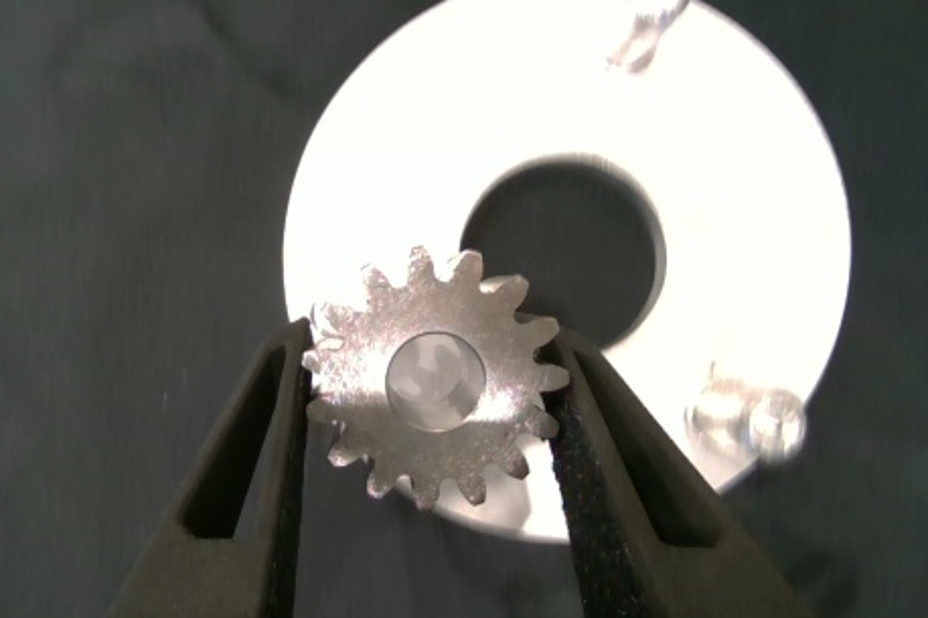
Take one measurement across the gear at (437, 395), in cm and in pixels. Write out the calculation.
True span ≈ 3.6 cm
Edges: (420, 247), (447, 479)
Apparent span = sqrt((447 - 420)^2 + (479 - 247)^2) = 234 px
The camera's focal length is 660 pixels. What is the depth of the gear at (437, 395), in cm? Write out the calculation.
Distance from the camera = focal length * true span / apparent span = 660 * 3.6 / 234 = 10.2 cm
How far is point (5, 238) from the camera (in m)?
0.175
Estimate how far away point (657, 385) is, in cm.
16.4
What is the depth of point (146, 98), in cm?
17.2
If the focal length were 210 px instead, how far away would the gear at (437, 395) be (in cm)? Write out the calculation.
Distance from the camera = focal length * true span / apparent span = 210 * 3.6 / 234 = 3.2 cm
